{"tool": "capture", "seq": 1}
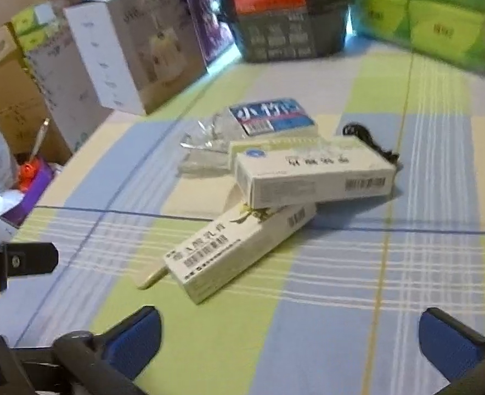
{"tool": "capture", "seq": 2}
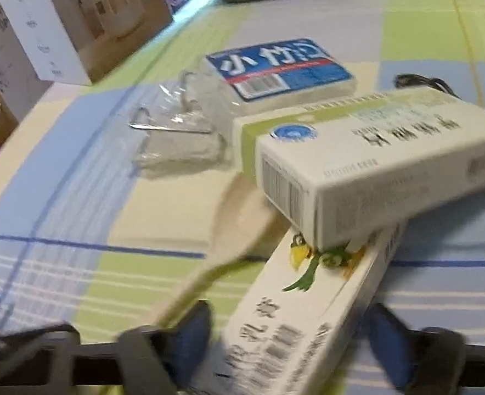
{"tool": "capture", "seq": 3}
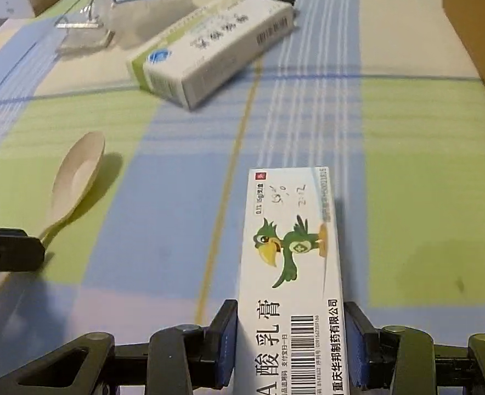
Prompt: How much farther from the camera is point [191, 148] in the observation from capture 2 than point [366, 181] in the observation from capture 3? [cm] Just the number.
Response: 3.6

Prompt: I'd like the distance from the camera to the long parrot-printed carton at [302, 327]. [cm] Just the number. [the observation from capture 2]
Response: 12.4

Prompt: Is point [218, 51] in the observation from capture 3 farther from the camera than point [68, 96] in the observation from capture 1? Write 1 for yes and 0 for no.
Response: 0

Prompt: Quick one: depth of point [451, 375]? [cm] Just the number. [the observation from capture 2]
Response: 6.8

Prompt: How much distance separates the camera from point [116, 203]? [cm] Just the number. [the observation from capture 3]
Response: 23.8

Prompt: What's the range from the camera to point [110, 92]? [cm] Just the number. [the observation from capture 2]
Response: 37.2

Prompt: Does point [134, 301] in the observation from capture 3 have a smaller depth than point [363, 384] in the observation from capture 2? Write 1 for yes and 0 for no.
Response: 0

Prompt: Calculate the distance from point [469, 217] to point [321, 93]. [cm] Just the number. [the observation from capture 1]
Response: 26.7

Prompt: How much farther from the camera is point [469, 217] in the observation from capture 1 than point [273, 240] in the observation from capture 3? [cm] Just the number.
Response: 14.5

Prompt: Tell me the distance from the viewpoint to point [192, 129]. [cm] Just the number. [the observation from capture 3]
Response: 26.8

